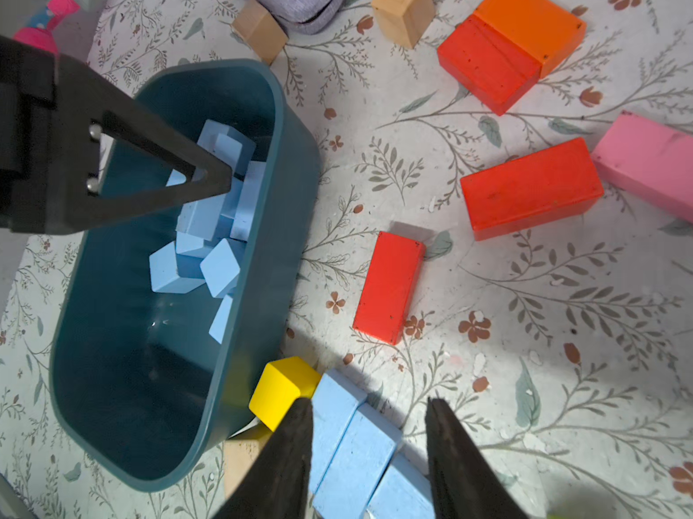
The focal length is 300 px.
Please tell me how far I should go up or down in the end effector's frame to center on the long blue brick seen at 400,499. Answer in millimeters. down: 98 millimeters
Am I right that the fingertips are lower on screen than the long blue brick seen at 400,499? no
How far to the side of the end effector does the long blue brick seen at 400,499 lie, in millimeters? right: 16 millimeters
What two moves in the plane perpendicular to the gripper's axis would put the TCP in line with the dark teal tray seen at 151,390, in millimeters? left: 174 millimeters, then down: 113 millimeters
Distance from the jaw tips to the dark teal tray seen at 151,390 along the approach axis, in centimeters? 10.0 centimeters
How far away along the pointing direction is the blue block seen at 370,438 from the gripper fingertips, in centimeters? 4.5 centimeters
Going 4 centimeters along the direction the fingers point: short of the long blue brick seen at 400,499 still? no
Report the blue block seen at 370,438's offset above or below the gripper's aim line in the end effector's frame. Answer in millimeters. down: 81 millimeters
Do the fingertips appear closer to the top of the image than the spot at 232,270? no
